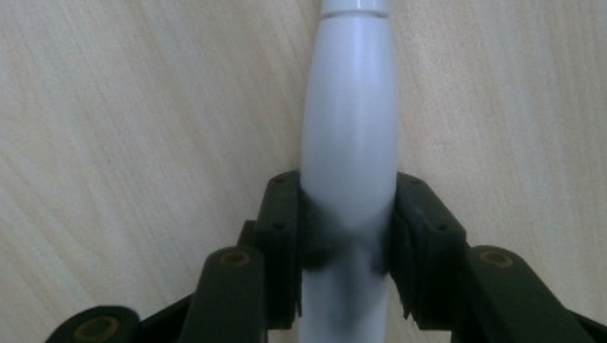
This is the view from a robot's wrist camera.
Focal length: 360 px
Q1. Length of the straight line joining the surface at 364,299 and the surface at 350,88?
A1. 4.8 centimetres.

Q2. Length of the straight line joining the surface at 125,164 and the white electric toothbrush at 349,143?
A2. 7.1 centimetres.

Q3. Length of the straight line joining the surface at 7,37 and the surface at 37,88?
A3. 1.4 centimetres.

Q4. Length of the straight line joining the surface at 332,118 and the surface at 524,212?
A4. 7.7 centimetres.

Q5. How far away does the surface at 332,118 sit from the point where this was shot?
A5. 7.5 centimetres.

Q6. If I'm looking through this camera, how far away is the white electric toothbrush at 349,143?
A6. 7.5 centimetres.

